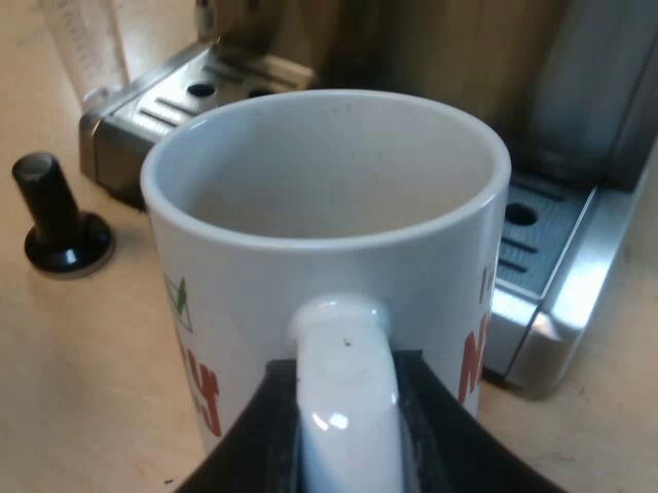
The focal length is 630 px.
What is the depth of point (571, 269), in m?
0.331
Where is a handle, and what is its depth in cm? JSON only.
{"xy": [345, 370], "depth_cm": 9.8}
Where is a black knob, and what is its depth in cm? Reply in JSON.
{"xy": [69, 241], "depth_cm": 37.1}
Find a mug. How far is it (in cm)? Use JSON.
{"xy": [327, 221], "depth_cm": 18.8}
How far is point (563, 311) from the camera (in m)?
0.312
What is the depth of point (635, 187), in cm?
36.0
